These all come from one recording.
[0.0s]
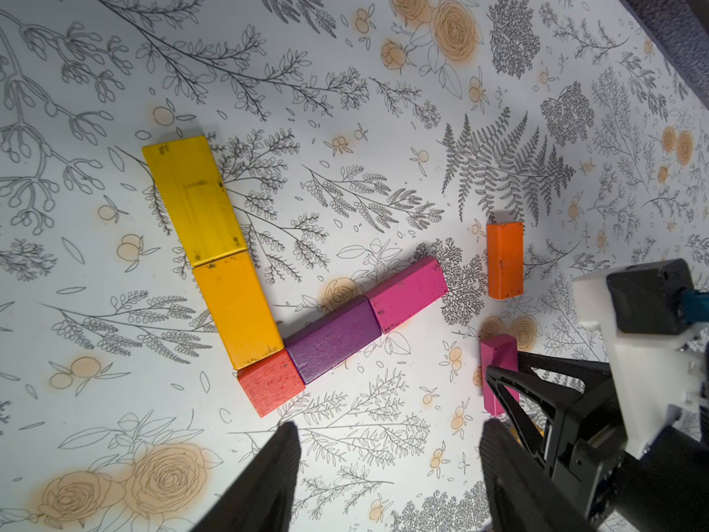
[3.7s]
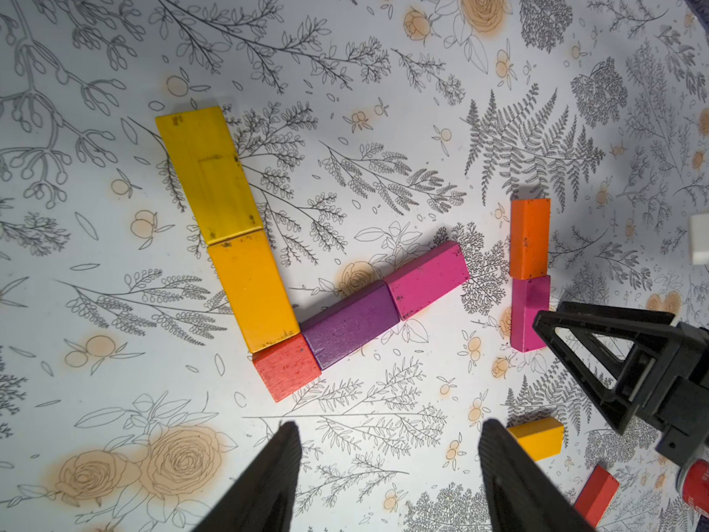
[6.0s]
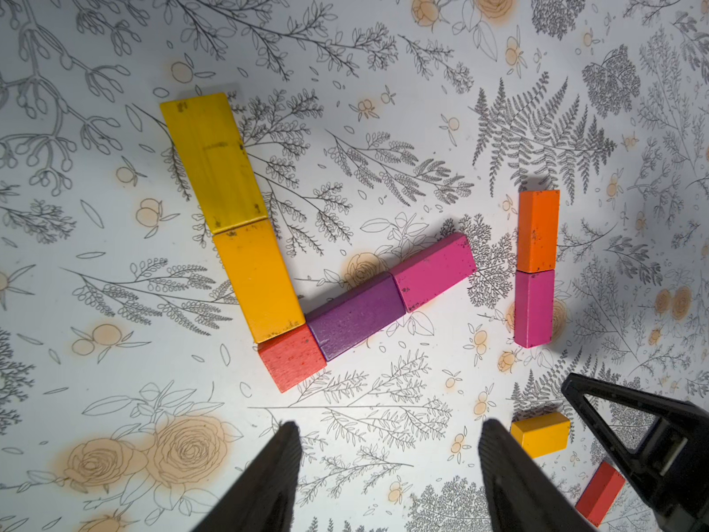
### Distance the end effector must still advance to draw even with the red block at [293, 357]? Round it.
The red block at [293, 357] is 7cm ahead.

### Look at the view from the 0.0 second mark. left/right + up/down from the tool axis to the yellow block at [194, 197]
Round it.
10cm left and 5cm up in the gripper's frame.

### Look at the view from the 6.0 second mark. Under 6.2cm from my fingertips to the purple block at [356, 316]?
Nope

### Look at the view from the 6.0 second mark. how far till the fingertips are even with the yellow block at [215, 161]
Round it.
9cm forward.

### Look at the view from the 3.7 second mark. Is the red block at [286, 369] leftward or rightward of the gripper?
Left!

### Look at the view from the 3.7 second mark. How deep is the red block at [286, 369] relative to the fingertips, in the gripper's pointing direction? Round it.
About 7cm along the axis.

